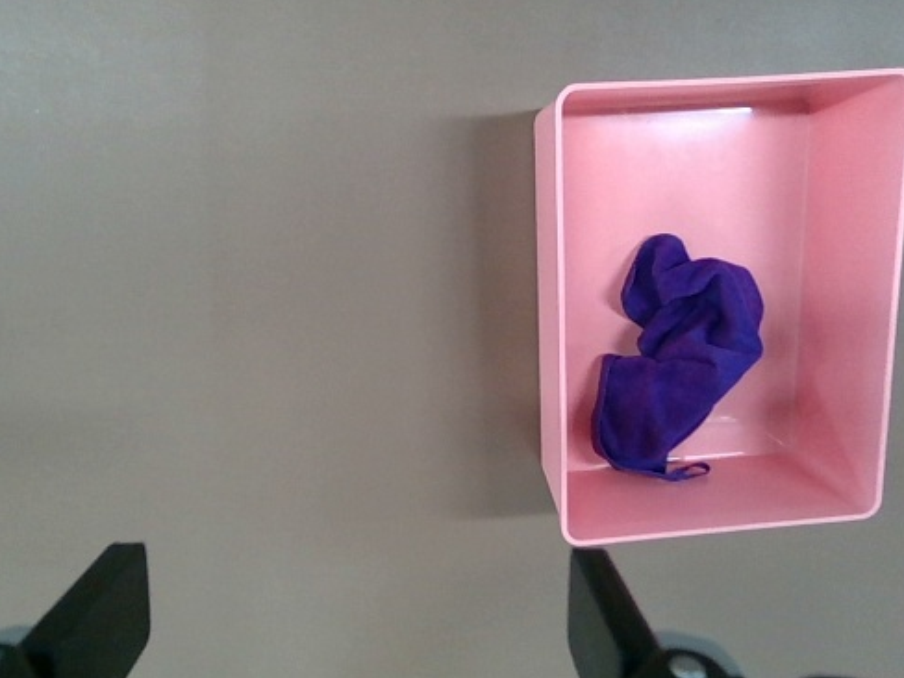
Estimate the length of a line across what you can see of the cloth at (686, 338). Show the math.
Actual size ≈ 18.2 cm
Edges: (647, 475), (710, 258)
Apparent size = √((710 - 647)² + (475 - 258)²) = 226 px
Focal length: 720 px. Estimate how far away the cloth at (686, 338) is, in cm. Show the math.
Depth = focal length · actual size / apparent size = 720 · 18.2 / 226 = 58.0 cm
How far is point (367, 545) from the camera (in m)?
0.617
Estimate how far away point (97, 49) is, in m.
0.522
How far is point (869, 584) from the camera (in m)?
0.659
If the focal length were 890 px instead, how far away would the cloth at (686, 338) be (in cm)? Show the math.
Depth = focal length · actual size / apparent size = 890 · 18.2 / 226 = 71.7 cm
